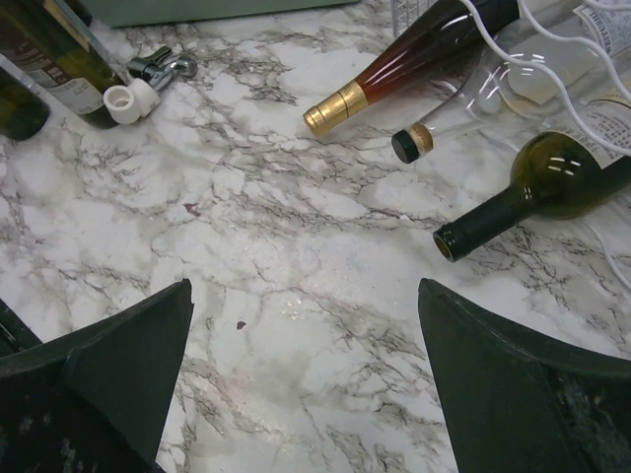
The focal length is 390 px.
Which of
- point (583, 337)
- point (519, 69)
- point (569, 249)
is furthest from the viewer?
point (519, 69)

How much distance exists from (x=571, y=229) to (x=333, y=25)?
1.192 ft

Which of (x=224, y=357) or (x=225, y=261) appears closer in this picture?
(x=224, y=357)

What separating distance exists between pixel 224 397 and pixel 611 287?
0.343 meters

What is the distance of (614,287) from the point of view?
311 mm

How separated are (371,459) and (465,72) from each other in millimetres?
376

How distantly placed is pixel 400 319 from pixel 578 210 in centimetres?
16.3

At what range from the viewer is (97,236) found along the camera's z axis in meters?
0.449

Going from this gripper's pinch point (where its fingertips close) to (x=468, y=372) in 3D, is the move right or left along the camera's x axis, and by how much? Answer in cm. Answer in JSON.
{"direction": "right", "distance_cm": 4.4}

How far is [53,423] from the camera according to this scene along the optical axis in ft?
0.239

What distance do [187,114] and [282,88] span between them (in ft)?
0.412

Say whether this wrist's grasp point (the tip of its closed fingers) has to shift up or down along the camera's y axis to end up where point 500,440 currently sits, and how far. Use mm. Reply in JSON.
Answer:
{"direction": "down", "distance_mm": 24}

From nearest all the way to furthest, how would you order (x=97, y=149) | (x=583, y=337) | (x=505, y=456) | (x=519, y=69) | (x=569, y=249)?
(x=505, y=456)
(x=583, y=337)
(x=569, y=249)
(x=519, y=69)
(x=97, y=149)

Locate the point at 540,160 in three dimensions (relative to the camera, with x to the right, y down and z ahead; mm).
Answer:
(171, -61, 294)

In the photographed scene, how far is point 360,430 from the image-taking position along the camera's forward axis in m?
0.316

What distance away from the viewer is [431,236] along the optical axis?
1.182ft

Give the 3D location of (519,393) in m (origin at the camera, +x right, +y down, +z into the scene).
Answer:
(0.038, 0.030, 0.073)

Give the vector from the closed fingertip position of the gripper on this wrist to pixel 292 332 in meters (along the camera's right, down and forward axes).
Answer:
(-0.018, 0.067, 0.208)

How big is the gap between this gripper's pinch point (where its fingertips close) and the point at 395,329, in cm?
21.1

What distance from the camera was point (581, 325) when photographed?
0.307 meters

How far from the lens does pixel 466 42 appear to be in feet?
1.201

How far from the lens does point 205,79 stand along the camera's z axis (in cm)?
50.1

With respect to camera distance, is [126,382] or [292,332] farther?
[292,332]

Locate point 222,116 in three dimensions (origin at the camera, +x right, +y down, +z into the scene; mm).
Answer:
(-118, -150, 471)

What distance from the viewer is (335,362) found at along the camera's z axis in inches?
13.36

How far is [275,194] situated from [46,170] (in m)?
0.331

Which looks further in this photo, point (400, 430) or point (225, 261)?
point (225, 261)
